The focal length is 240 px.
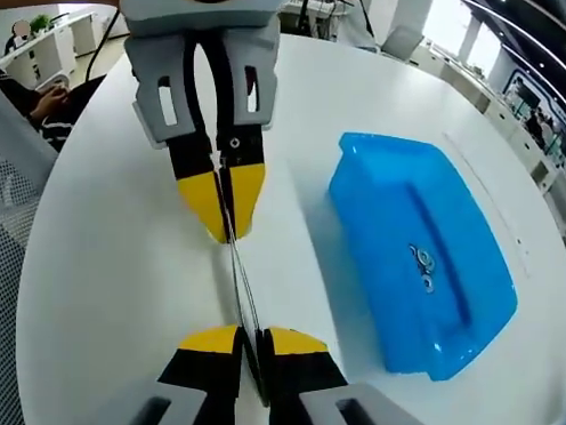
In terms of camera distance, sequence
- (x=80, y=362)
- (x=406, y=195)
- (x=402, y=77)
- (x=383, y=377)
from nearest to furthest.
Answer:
(x=80, y=362) → (x=383, y=377) → (x=406, y=195) → (x=402, y=77)

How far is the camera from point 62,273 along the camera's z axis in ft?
0.361

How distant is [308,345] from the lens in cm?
8.8

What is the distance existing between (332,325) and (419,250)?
0.097 m

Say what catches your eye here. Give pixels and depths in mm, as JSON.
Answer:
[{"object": "tweezers", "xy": [237, 266], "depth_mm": 146}]

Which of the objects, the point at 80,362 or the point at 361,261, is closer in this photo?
the point at 80,362

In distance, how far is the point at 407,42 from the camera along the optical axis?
159.8 cm

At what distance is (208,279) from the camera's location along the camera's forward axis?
138mm

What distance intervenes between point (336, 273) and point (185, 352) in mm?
111

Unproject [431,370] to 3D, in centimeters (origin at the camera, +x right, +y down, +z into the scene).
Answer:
(7.9, 7.9, 8.6)

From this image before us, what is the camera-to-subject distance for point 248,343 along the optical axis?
114mm

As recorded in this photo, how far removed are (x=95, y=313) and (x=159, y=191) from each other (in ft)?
0.335

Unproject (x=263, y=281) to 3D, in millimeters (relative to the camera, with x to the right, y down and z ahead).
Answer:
(-12, 43, 144)

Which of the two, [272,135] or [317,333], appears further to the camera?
[272,135]

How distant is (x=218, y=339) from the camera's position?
0.085 m

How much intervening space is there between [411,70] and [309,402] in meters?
0.907

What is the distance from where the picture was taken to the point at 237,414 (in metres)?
0.095

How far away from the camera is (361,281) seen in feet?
0.517
